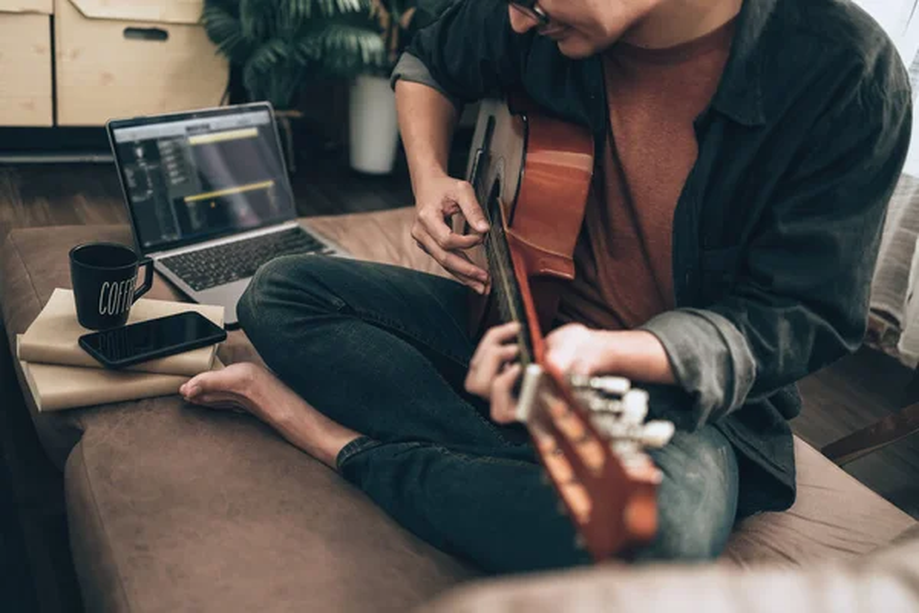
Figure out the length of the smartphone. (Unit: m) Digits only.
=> 0.16
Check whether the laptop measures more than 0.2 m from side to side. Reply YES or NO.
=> YES
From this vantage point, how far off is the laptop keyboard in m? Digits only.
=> 1.83
